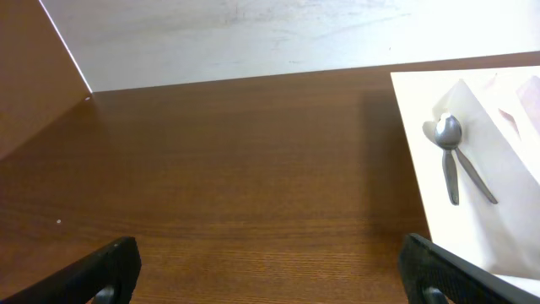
Prompt: How far should you strafe to line up with the small spoons at <451, 143>?
Response: right: 8.9 inches

Prompt: How far does the hand need to go straight ahead to be even with the small spoons at <451, 143>?
Response: 9.4 inches

